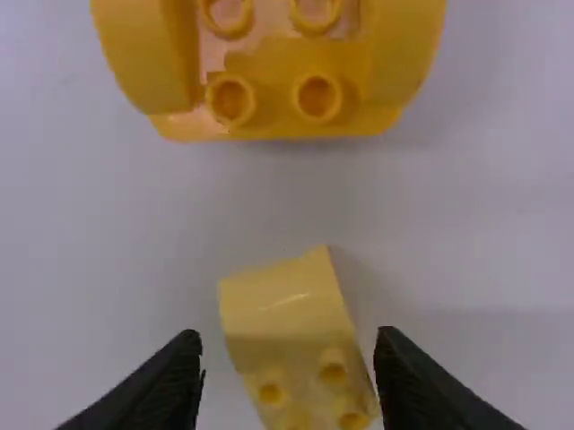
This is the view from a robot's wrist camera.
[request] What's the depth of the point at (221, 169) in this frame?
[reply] About 9.2 cm.
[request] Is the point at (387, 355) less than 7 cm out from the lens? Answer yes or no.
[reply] no
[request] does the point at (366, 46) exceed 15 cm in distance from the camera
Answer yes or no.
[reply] no
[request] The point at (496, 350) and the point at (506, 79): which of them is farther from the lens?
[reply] the point at (496, 350)
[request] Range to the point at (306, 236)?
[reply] Somewhere near 9.8 cm.
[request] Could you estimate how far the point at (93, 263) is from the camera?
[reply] The camera is 10.1 cm from the point at (93, 263).
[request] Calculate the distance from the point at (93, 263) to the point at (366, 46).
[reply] 9.1 cm or so.
